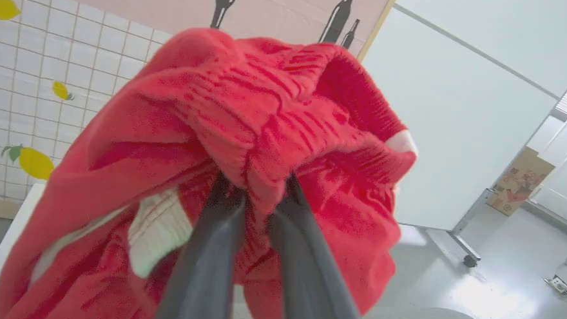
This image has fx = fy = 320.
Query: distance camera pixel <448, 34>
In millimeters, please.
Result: 1112 millimeters
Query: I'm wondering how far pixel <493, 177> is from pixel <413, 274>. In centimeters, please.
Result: 62.7 centimeters
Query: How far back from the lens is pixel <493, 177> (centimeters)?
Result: 164.9 centimeters
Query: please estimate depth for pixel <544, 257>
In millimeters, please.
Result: 2328 millimeters
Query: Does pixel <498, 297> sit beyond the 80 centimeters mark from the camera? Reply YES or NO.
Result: YES
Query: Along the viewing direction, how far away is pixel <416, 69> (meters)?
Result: 1.148 meters
